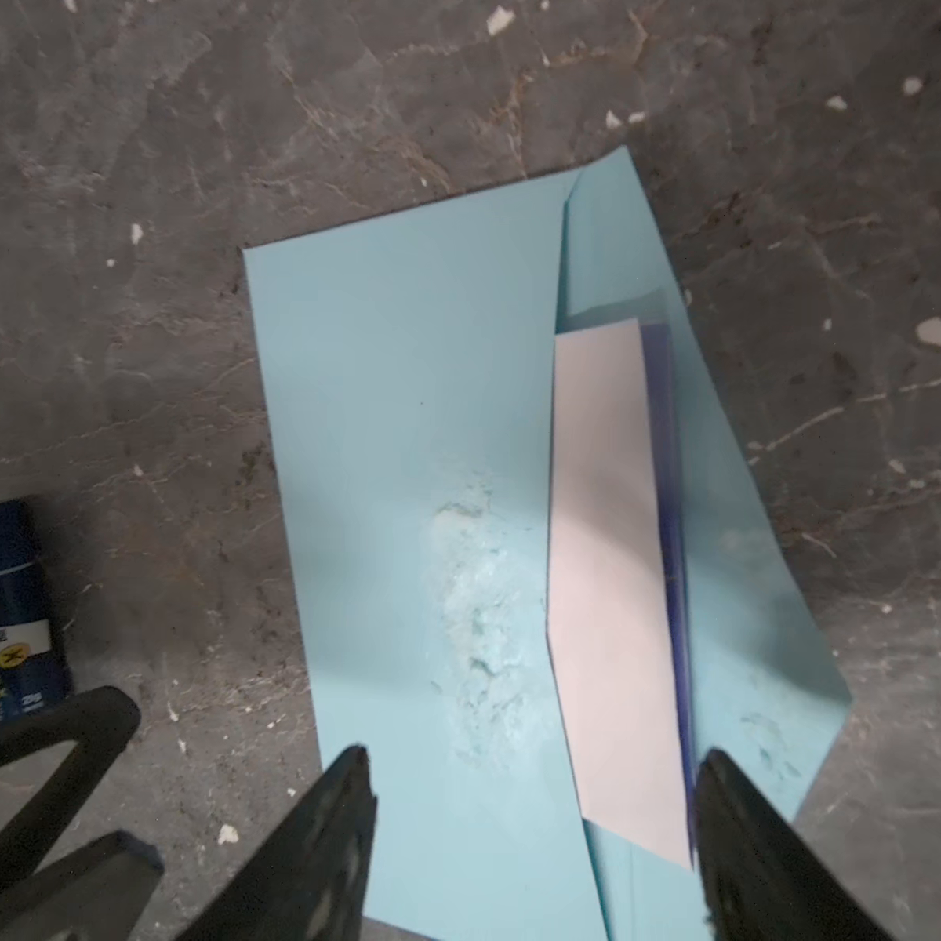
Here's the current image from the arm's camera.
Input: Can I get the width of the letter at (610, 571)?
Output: About 3.8 cm across.
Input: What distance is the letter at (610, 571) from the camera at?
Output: Roughly 13.8 cm.
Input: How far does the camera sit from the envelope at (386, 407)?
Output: It's roughly 15.7 cm from the lens.
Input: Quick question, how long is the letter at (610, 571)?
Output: It comes to about 13.3 cm.
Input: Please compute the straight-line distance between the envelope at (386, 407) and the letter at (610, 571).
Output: It comes to 7.9 cm.
